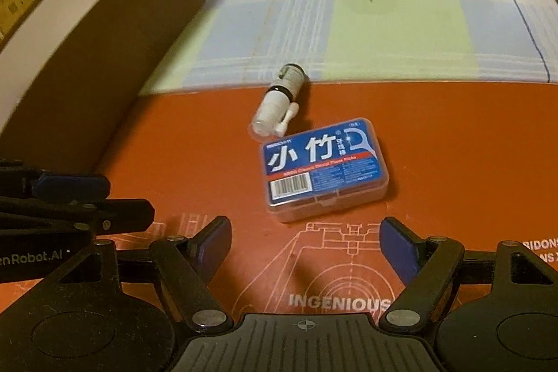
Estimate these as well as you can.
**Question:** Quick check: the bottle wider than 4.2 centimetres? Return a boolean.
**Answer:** false

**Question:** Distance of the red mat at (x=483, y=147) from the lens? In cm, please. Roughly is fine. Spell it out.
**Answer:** twenty-three centimetres

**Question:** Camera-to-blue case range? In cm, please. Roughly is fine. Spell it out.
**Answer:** twenty-two centimetres

